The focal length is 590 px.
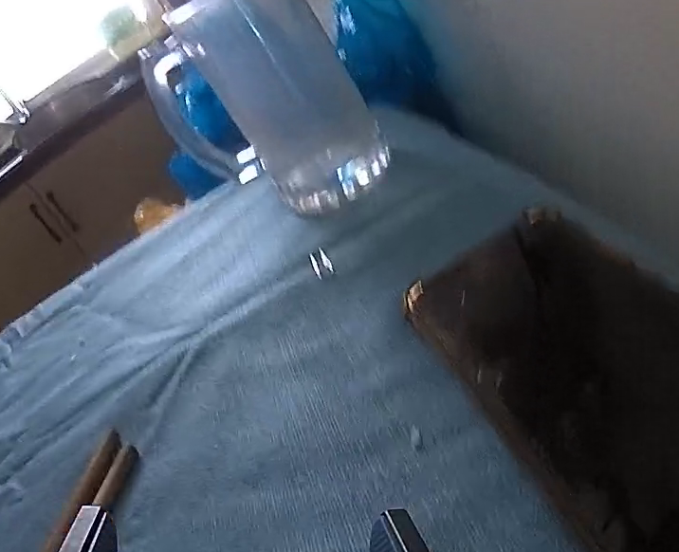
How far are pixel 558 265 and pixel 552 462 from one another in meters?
0.086

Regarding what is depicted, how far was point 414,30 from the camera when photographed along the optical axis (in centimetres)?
59.4

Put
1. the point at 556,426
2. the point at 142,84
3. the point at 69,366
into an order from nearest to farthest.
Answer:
the point at 556,426
the point at 69,366
the point at 142,84

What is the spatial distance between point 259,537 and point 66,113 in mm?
1458

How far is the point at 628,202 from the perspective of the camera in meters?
0.385

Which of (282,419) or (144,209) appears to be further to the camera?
(144,209)

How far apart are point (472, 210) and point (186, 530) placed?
0.660 feet

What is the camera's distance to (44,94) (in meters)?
1.694

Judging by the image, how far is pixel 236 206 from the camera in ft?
1.459

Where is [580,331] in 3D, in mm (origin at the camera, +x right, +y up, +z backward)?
(82, -16, -184)

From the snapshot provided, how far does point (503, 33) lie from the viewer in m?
0.424

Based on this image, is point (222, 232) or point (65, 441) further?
point (222, 232)

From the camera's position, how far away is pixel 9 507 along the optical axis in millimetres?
255

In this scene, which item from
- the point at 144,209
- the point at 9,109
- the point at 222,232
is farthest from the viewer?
the point at 9,109

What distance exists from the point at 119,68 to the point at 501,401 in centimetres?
175.6

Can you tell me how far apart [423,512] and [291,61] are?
10.62 inches

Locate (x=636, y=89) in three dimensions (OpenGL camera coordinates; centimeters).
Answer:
(17.9, 11.5, -30.4)

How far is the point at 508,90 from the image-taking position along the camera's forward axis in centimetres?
48.0

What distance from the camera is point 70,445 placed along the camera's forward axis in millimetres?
278

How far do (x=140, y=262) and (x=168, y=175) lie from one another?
99.5 cm

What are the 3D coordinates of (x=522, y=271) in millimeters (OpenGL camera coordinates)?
(72, 3, -221)

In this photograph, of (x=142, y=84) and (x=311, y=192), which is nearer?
(x=311, y=192)

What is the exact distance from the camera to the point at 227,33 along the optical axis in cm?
32.3
